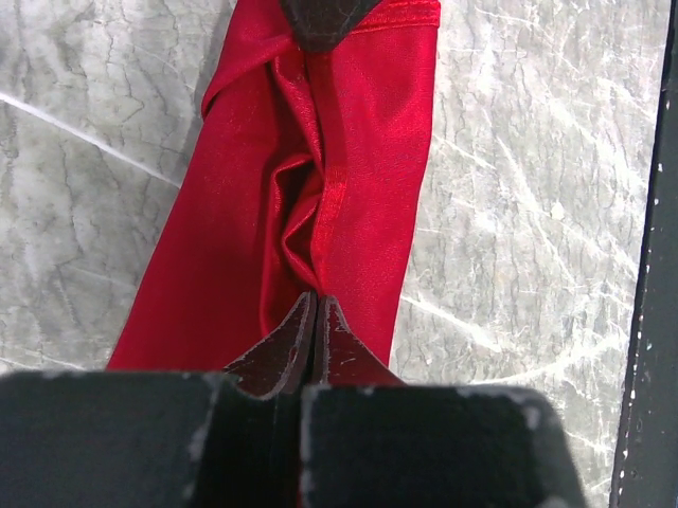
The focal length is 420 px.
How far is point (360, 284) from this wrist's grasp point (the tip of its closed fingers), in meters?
0.020

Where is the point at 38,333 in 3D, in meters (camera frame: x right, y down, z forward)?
(-0.103, 0.027, 0.142)

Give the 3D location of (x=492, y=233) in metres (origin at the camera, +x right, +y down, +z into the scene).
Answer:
(0.078, -0.012, 0.208)

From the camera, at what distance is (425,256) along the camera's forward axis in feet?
0.641

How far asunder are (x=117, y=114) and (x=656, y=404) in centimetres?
34.4

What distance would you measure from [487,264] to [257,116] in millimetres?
132

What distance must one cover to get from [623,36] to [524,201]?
0.380 feet

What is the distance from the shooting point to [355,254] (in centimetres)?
15.8

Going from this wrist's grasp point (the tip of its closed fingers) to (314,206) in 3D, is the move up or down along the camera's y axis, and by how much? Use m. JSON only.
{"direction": "up", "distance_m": 0.035}

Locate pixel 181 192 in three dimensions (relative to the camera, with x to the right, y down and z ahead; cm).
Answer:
(-5.6, -2.3, 14.7)

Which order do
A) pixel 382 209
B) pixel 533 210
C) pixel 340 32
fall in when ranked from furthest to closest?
pixel 533 210
pixel 382 209
pixel 340 32

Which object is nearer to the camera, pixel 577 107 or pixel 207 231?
pixel 207 231

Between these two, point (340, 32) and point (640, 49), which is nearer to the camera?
point (340, 32)

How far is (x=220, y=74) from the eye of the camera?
145 millimetres

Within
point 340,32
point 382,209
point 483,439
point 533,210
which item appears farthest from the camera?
point 533,210

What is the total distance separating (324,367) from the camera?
0.083 metres

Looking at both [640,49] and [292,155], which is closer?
[292,155]

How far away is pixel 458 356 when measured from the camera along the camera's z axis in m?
0.207

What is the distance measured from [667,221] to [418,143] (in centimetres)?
19.6

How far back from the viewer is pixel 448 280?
0.201 m

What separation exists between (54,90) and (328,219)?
0.334 feet

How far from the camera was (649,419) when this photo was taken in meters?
0.267

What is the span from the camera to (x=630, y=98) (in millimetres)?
237

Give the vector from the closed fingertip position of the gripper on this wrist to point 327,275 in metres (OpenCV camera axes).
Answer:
(0.002, -0.011, 0.003)

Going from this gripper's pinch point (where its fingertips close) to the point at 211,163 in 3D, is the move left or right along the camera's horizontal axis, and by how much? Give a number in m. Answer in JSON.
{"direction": "left", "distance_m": 0.039}

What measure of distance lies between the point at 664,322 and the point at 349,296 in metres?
0.233

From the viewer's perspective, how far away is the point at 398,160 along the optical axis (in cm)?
16.6
